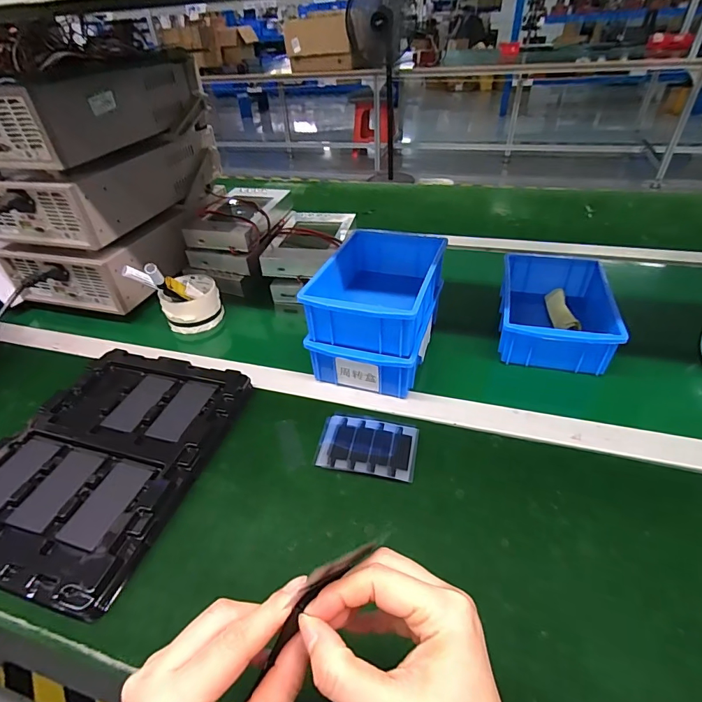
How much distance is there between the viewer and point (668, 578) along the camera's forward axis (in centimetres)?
33.6

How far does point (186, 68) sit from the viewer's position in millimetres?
713

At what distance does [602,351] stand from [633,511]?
0.193 m

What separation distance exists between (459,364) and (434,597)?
497mm

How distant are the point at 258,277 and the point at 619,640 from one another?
643mm

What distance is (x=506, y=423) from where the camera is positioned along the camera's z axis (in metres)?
0.468

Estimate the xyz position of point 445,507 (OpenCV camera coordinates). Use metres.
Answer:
(0.090, 0.149, 0.390)

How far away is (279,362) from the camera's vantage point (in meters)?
0.804

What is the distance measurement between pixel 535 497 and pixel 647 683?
0.486 feet

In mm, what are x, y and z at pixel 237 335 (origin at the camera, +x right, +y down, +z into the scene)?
(-210, -27, 769)

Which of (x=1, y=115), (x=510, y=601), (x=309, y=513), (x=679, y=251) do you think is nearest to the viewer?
(x=510, y=601)

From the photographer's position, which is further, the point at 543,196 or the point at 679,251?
the point at 543,196

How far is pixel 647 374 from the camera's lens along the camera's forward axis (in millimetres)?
591

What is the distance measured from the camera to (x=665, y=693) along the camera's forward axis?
277 mm

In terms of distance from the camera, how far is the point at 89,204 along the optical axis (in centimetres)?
56.3

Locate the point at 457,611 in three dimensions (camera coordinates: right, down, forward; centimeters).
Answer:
(4.9, 12.1, 18.9)

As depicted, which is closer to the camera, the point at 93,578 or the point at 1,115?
the point at 93,578

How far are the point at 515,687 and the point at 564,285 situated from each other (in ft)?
1.797

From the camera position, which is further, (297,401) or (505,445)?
(297,401)

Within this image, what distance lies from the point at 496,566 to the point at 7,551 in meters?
0.417

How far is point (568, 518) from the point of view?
38.1cm

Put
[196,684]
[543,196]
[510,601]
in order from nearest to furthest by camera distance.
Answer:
1. [196,684]
2. [510,601]
3. [543,196]

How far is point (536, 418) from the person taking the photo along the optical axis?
47.3 centimetres
